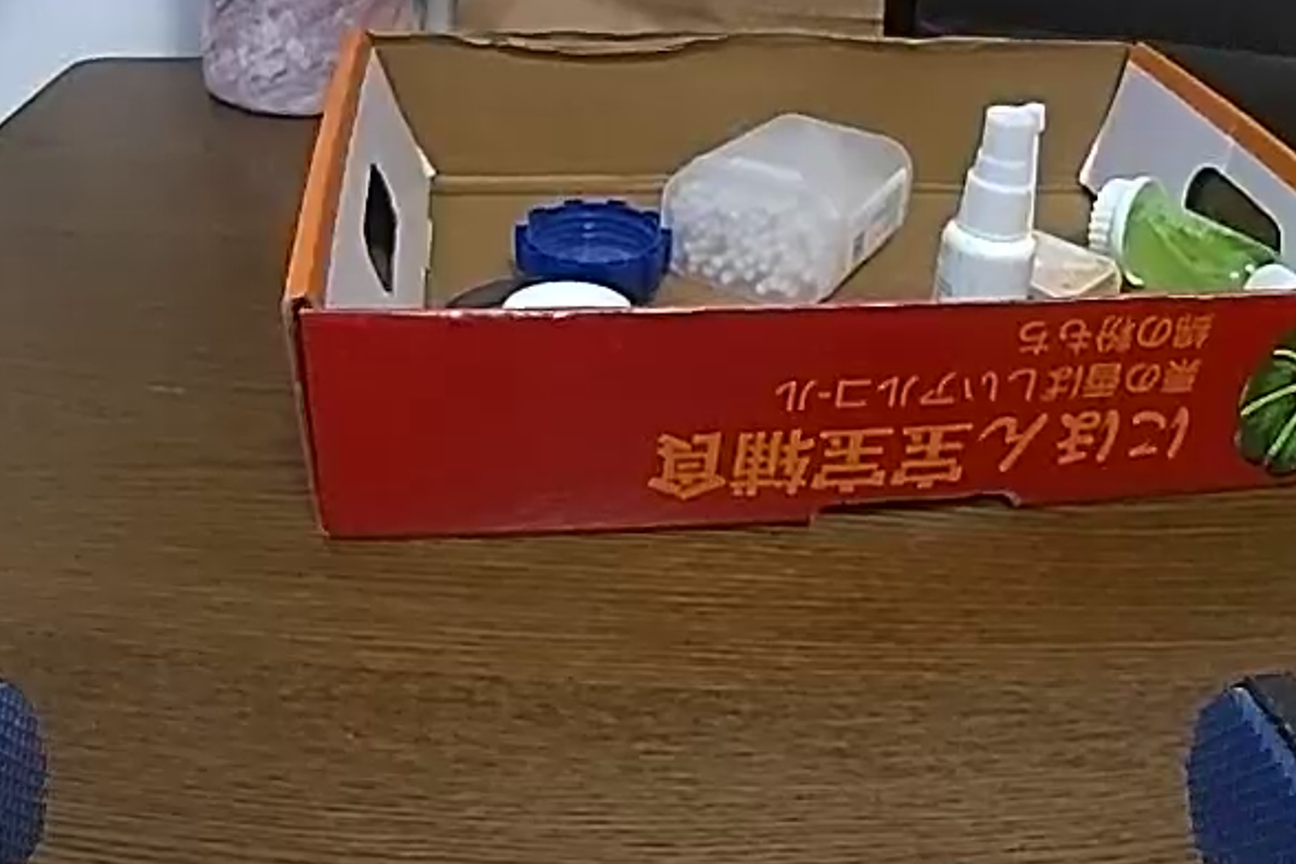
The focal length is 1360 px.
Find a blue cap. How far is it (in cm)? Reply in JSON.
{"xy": [589, 243], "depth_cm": 45.7}
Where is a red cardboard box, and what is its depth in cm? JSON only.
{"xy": [856, 408], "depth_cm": 33.6}
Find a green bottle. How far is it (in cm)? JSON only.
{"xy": [1184, 228], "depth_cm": 44.1}
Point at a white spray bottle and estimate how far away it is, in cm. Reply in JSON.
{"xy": [997, 203], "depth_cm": 36.9}
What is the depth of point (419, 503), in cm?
33.9
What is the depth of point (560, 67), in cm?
51.8
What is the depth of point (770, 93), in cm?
53.2
